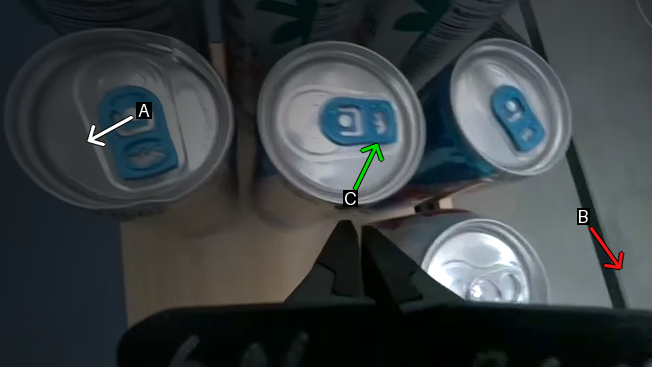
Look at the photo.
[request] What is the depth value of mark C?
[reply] 10.1cm
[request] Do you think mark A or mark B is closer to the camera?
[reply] Mark A
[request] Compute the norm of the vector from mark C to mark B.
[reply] 166.3cm
